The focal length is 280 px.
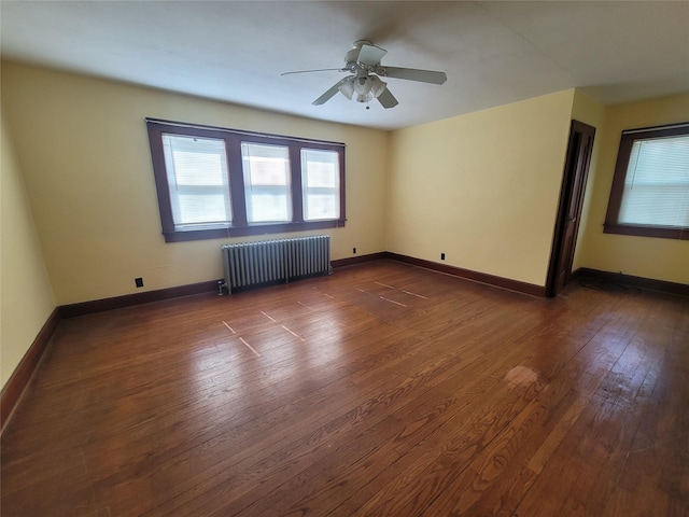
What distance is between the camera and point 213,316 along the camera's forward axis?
3201 millimetres

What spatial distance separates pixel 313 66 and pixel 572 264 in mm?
4437

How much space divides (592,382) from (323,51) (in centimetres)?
334

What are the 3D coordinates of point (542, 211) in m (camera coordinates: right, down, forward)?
(2.56, -0.61, 3.57)

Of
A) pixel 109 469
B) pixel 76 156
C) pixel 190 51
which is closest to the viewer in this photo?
pixel 109 469

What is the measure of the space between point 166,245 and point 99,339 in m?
1.29

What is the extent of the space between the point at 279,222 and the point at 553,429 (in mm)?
3912

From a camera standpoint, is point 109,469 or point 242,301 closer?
point 109,469

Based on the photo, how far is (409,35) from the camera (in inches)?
81.4

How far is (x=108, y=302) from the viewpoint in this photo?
3.26 metres

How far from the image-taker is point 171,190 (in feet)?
11.3

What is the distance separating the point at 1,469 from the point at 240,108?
390cm

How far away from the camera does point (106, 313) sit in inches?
126

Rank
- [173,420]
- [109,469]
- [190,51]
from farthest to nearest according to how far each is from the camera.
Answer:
[190,51] > [173,420] > [109,469]

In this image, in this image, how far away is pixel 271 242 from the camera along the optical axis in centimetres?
417

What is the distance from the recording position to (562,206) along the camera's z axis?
3.46 meters

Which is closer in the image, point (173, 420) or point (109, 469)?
point (109, 469)

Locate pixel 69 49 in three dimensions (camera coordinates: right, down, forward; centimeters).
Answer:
(-227, -173, 227)

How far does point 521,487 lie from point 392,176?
499 centimetres

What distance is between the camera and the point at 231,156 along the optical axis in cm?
375

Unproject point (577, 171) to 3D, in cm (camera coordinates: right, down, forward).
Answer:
(296, -110, 350)

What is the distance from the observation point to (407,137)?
5.07 metres

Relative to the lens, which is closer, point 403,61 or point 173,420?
point 173,420
